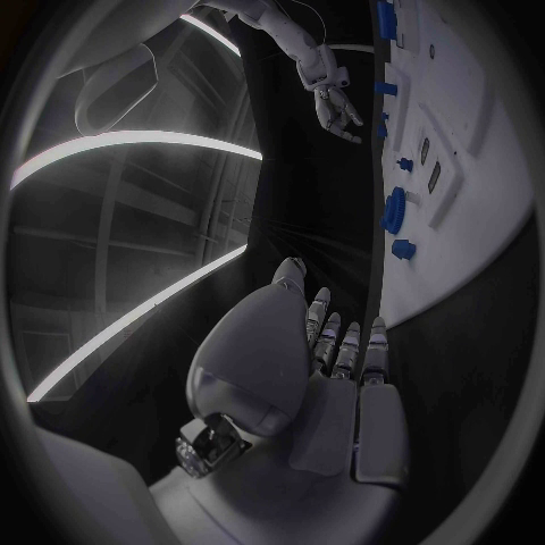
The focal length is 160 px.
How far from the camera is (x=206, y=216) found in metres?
2.19
